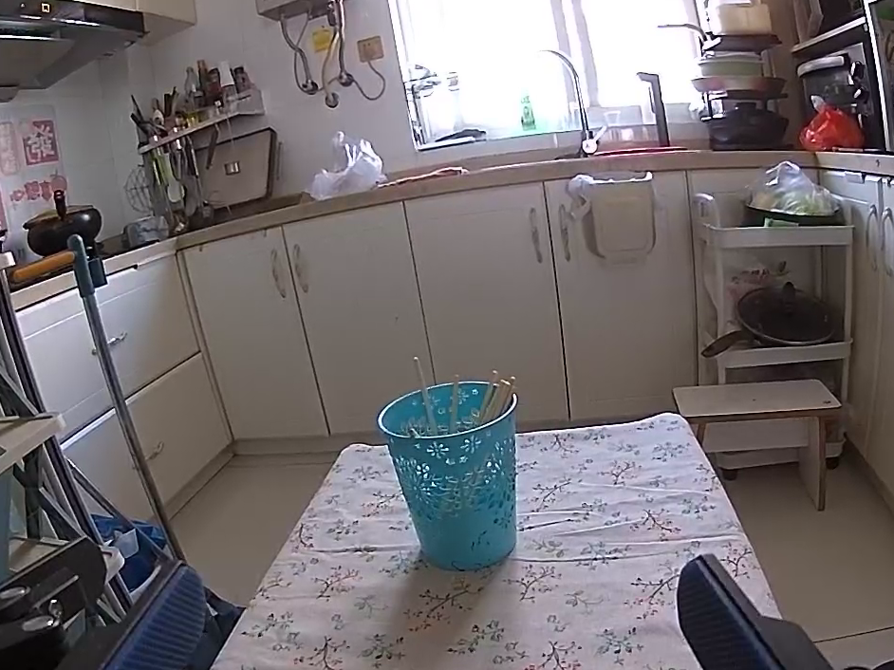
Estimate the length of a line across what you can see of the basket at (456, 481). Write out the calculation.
Physical span ≈ 19.1 cm
Edges: (447, 385), (447, 568)
Apparent span = 568 − 385 = 183 px
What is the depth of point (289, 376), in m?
1.76
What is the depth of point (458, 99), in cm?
184.9
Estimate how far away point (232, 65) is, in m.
1.86
